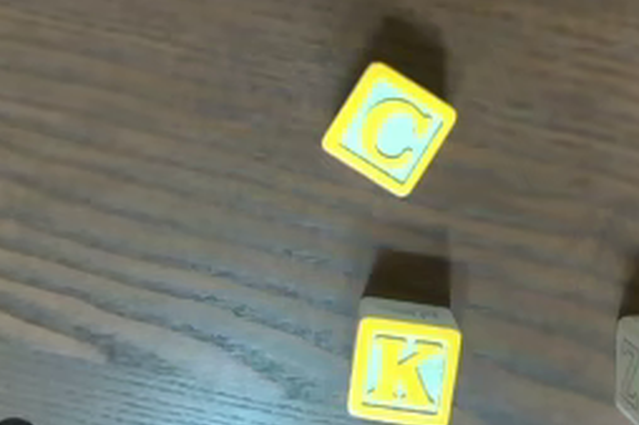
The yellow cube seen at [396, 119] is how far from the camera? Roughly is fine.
about 0.24m
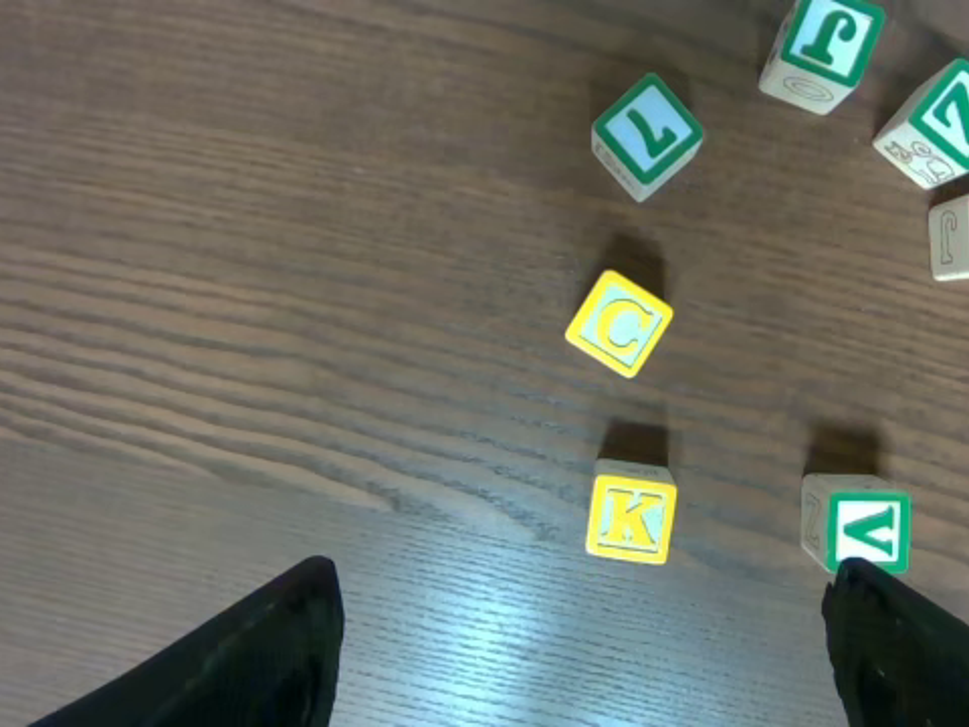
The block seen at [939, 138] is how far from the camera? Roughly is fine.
about 0.23m
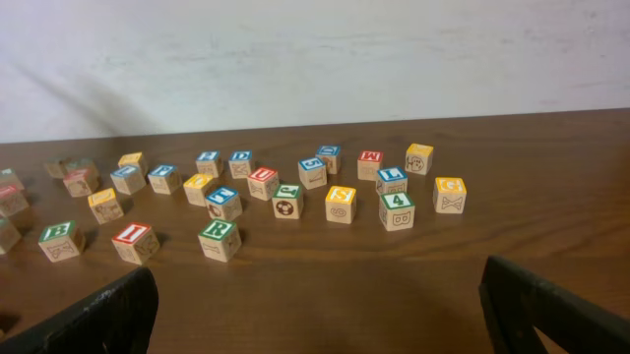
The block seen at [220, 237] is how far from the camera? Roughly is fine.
about 0.32m
